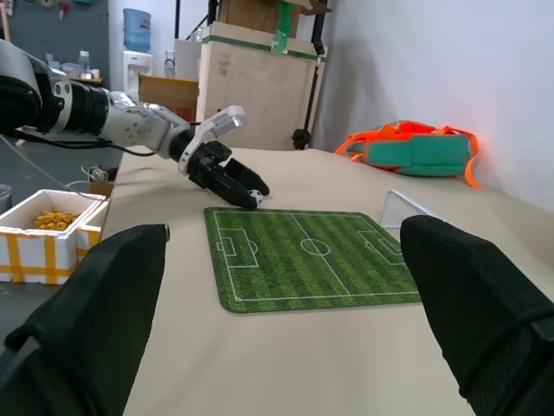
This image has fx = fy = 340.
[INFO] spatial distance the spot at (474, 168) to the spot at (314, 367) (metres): 0.828
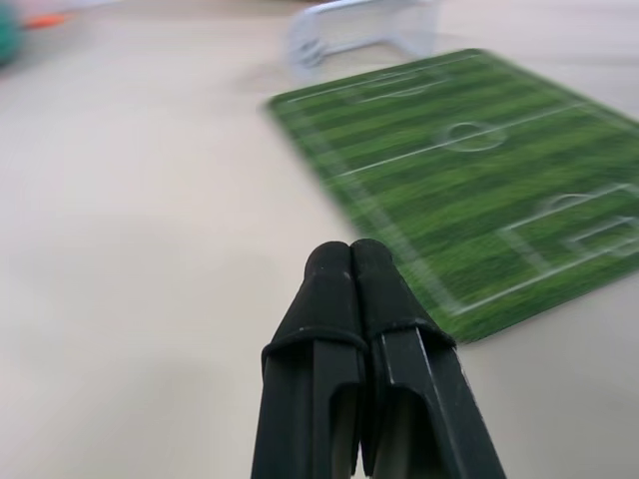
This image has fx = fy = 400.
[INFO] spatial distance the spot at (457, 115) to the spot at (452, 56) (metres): 0.107
